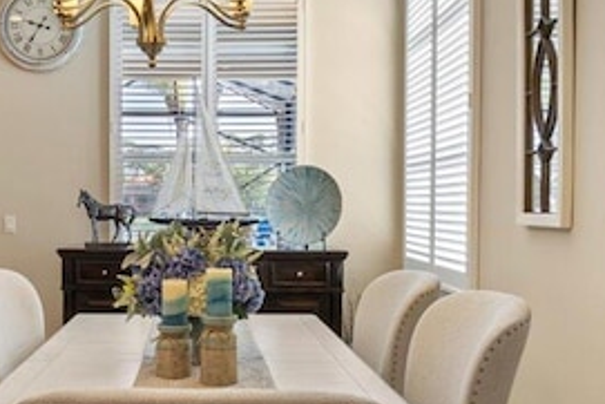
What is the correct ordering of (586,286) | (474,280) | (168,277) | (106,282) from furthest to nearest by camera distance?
1. (106,282)
2. (474,280)
3. (586,286)
4. (168,277)

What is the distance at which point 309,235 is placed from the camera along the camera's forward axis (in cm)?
467

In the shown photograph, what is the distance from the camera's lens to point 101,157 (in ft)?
16.2

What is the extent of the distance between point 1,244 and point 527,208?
9.91ft

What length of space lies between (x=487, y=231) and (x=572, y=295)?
0.84 m

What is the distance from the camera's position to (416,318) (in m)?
2.57

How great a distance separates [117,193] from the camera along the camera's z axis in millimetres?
4917

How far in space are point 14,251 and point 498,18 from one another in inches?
115

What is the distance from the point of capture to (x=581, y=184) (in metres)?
2.76

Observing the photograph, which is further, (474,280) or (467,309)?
(474,280)

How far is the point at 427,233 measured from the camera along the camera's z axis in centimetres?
450

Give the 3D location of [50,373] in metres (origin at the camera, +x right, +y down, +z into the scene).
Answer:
(-0.62, 0.42, 2.10)

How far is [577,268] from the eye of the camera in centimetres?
280

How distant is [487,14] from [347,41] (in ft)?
4.89

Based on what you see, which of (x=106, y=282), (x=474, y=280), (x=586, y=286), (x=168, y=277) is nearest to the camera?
(x=168, y=277)

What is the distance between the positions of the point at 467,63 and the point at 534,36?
66 cm

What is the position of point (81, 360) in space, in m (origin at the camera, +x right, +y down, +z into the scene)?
(-0.59, 0.42, 2.28)

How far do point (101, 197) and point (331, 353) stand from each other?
2766mm

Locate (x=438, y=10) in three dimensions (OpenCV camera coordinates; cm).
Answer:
(64, -92, 434)

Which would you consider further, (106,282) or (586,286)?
(106,282)

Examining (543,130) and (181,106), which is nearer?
(543,130)

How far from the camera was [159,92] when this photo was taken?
16.3 feet

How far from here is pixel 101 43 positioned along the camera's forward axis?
4961 mm
